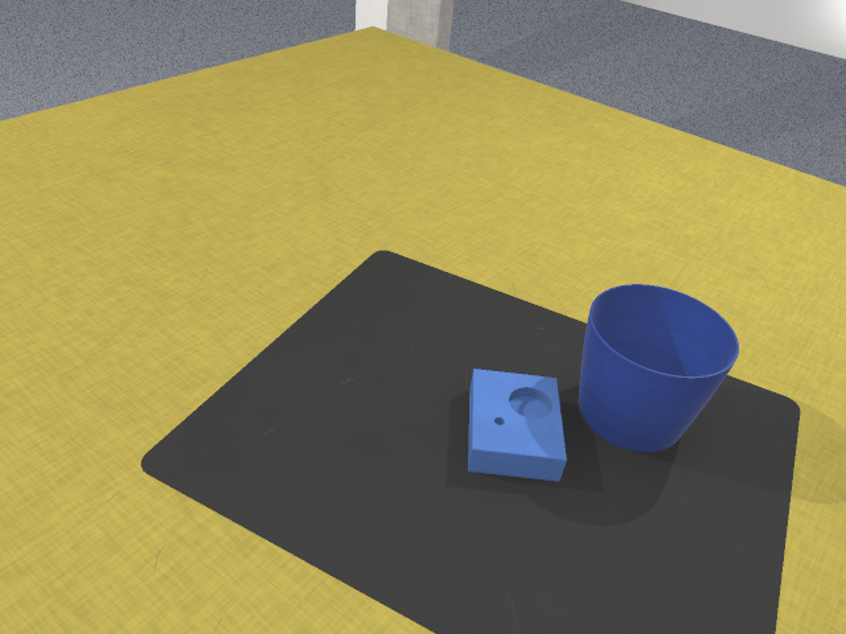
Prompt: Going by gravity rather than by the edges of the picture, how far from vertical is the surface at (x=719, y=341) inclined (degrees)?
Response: Roughly 5°

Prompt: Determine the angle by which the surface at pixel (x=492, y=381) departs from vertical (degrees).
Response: Roughly 90°

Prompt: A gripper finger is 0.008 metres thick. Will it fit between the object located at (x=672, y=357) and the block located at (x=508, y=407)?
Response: Yes

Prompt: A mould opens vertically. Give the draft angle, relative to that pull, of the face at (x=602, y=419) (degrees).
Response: Roughly 10°

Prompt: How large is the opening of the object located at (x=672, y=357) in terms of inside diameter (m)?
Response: Roughly 0.091 metres

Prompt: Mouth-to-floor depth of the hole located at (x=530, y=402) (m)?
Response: Roughly 0.009 metres

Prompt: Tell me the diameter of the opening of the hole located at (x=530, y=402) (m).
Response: Roughly 0.029 metres

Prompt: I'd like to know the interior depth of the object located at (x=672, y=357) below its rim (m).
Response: Roughly 0.071 metres

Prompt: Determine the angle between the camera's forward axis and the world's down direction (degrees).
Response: Roughly 52°

